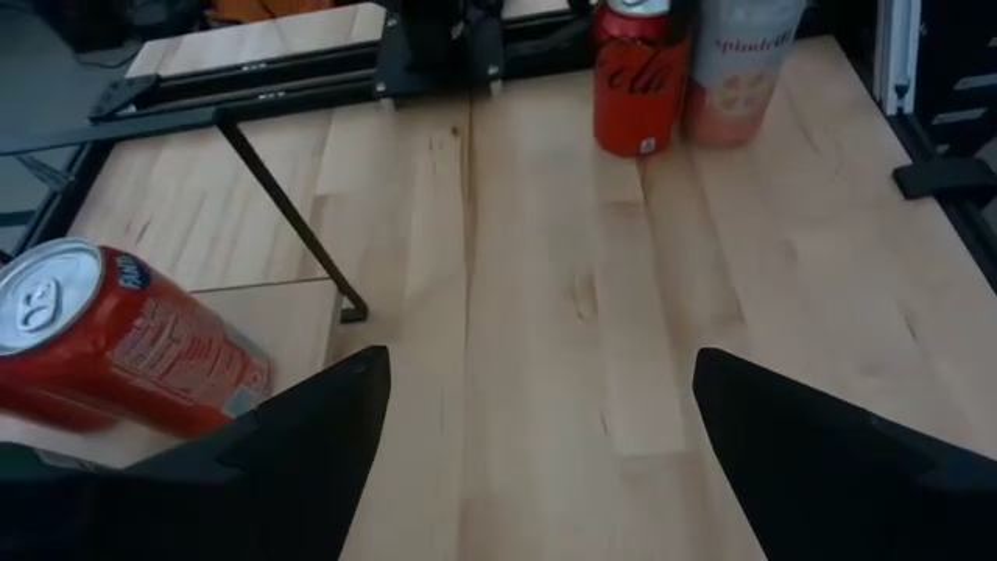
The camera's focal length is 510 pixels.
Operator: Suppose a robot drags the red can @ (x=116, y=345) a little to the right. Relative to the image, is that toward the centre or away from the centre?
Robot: toward the centre
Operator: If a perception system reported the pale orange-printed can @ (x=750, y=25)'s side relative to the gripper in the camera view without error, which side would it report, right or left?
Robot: right
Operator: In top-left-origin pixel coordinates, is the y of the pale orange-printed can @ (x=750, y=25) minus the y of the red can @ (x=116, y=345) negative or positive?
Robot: negative
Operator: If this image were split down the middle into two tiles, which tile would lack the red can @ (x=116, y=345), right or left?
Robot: right
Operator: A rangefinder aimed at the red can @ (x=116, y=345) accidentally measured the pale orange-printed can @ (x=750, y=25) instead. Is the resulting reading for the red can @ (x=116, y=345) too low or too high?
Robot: too high
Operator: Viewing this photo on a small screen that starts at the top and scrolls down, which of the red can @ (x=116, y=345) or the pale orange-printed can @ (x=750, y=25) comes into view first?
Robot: the pale orange-printed can
